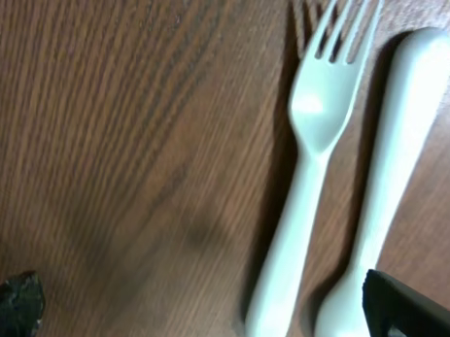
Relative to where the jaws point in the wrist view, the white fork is 5.3 cm up.
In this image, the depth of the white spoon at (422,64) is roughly 11.5 cm.
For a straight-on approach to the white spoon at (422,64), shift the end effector 8.3 cm right and 6.0 cm up.
